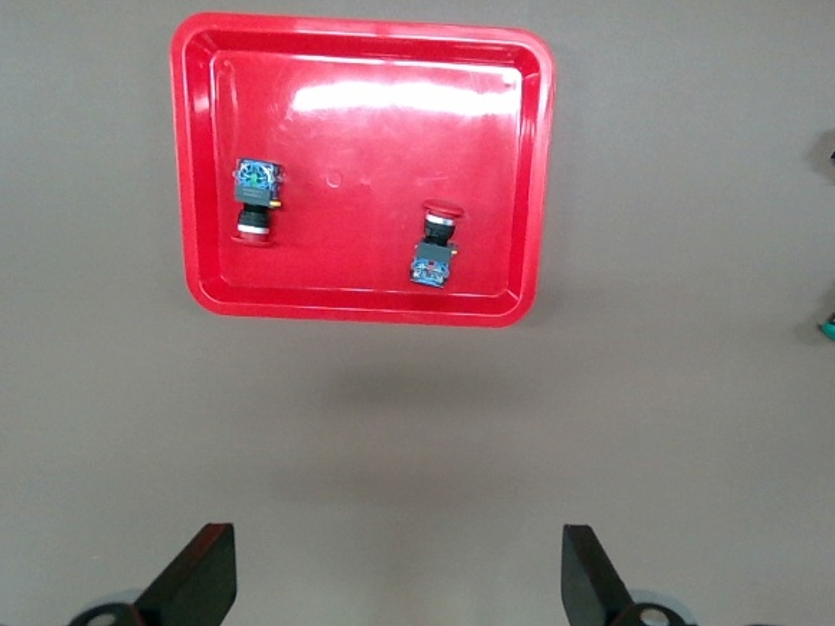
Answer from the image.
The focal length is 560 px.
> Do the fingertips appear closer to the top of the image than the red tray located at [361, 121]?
no
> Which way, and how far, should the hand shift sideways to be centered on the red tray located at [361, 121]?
left by 59 mm
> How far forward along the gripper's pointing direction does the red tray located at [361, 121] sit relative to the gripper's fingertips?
around 371 mm
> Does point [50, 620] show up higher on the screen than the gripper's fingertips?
no
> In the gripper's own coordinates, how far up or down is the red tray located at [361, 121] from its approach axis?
up by 222 mm
